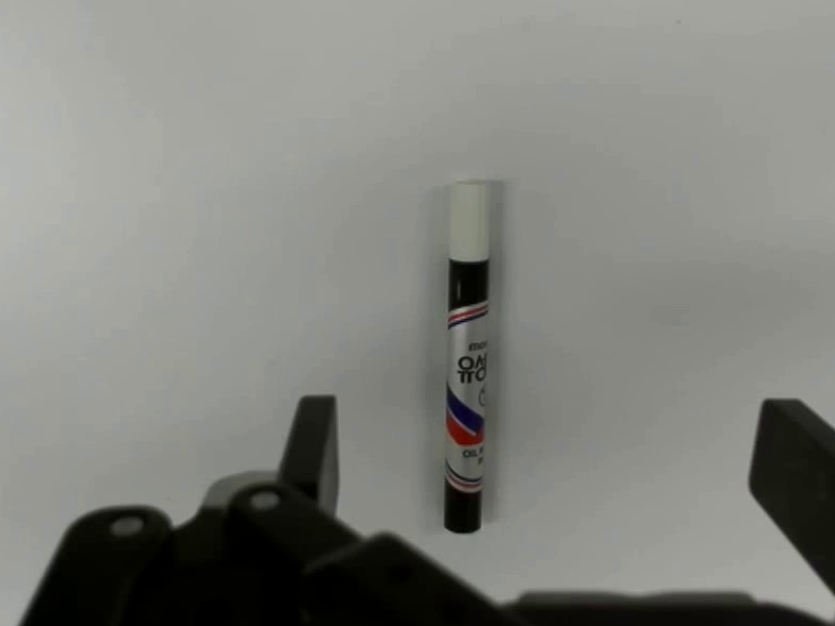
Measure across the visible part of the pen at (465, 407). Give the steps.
Real size: about 14.2 cm
Opposite edges: (464, 532), (469, 182)
Apparent size = sqrt((469 - 464)^2 + (532 - 182)^2) = 350 px
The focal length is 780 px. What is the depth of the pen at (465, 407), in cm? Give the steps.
Depth = focal length * real size / apparent size = 780 * 14.2 / 350 = 31.6 cm
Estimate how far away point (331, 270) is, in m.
0.305
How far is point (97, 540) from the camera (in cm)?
10.4
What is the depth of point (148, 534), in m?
0.107
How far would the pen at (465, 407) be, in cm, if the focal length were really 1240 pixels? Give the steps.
Depth = focal length * real size / apparent size = 1240 * 14.2 / 350 = 50.3 cm
